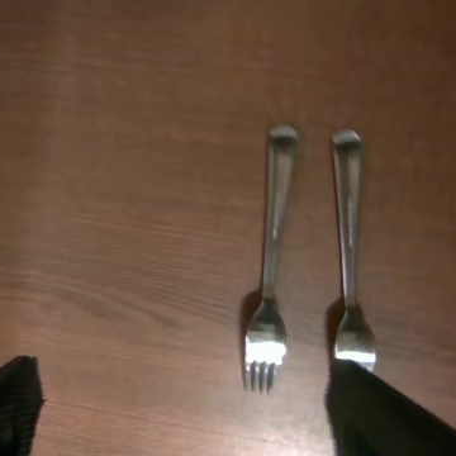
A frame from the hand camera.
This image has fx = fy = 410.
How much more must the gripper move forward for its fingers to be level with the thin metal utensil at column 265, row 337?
15.6 centimeters

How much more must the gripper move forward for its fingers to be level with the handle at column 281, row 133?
21.2 centimeters

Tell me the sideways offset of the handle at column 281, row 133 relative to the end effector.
6.9 centimeters right

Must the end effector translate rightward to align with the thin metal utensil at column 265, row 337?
Yes

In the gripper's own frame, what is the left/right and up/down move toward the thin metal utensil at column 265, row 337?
5.9 centimeters right / 11.8 centimeters down

